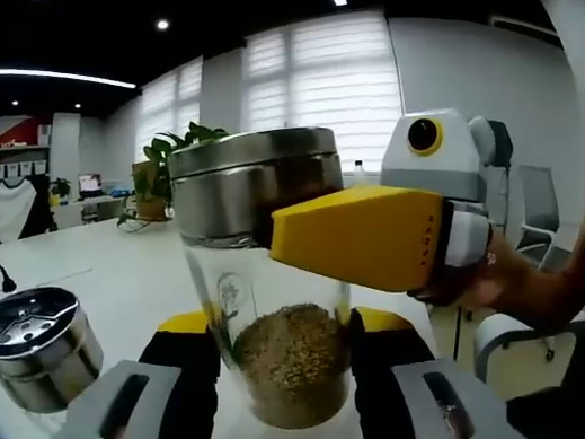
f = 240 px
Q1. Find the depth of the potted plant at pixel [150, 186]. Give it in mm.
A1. 667 millimetres.

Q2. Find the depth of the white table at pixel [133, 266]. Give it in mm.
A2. 384 millimetres.

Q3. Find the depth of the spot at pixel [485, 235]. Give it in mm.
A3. 72 millimetres.

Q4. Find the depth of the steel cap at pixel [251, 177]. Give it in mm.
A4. 59 millimetres.

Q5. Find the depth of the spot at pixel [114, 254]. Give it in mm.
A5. 438 millimetres.

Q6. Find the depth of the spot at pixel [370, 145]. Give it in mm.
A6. 2010 millimetres.

